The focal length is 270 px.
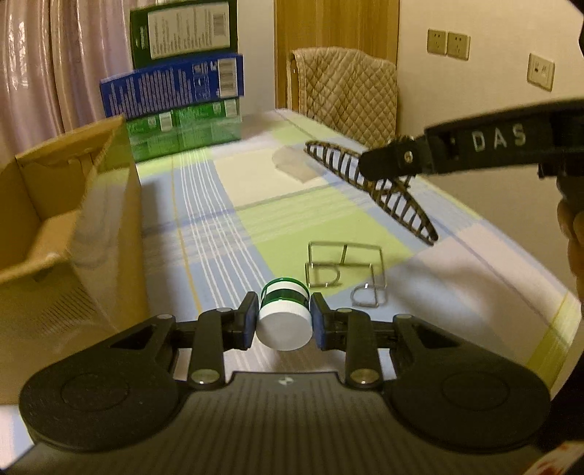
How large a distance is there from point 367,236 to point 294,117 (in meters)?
0.514

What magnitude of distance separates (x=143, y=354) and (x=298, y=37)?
2.759ft

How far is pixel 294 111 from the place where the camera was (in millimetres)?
745

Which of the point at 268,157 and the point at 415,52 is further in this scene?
the point at 415,52

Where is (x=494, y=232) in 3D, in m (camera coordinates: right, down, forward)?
(0.293, 0.001, 0.300)

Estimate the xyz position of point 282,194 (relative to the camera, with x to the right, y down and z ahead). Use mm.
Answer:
(-5, -52, 381)

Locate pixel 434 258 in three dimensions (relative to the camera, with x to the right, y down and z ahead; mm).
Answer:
(165, 29, 271)

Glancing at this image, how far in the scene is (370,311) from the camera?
222 millimetres

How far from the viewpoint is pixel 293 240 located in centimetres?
30.1

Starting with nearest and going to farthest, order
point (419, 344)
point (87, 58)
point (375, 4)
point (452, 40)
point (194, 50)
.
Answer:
point (419, 344) → point (194, 50) → point (452, 40) → point (375, 4) → point (87, 58)

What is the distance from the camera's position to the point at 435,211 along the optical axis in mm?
346

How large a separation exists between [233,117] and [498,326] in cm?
55.3

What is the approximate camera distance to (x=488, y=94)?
1.895 feet

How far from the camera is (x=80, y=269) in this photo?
10.0cm

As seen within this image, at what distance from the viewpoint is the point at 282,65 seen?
2.255ft

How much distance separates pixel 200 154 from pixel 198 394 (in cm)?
51.5

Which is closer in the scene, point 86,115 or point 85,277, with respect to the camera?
point 85,277

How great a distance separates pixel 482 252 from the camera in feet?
0.895

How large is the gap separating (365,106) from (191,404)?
36.53 inches

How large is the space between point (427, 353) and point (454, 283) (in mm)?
221

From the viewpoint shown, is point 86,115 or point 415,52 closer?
point 415,52

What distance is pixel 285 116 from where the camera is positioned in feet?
2.306

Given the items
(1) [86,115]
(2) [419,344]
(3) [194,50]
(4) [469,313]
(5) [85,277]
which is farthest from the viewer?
(1) [86,115]
